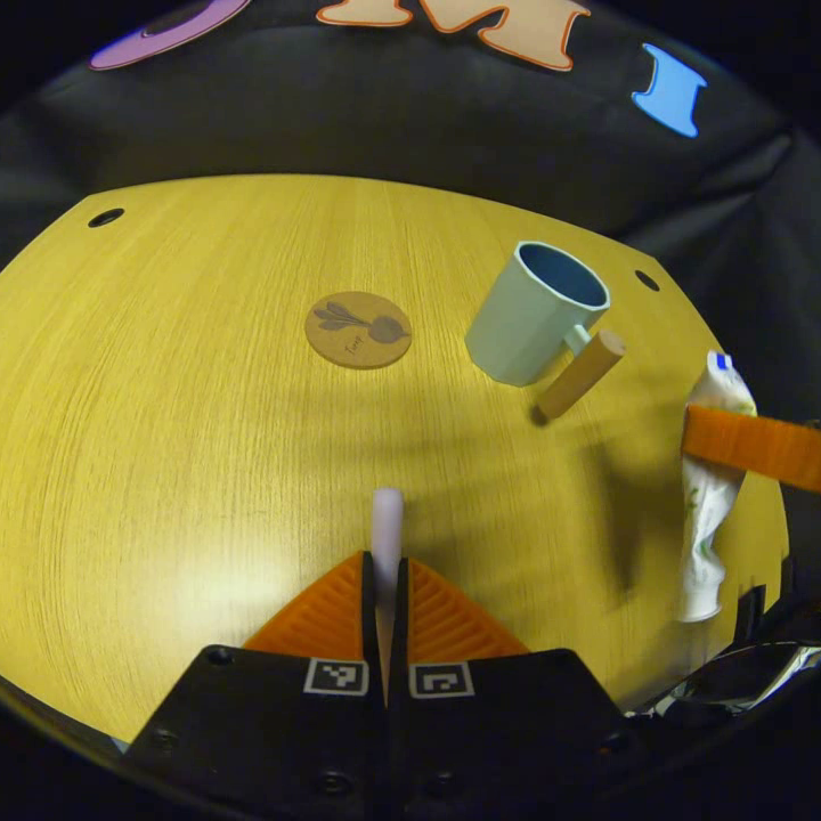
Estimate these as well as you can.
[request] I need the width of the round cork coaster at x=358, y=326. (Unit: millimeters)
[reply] 80 millimeters
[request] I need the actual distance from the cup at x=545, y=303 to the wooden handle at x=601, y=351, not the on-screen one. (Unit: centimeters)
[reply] 5 centimeters
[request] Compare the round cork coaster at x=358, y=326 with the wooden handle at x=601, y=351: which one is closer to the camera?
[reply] The wooden handle
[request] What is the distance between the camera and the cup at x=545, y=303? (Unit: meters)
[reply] 0.20 meters
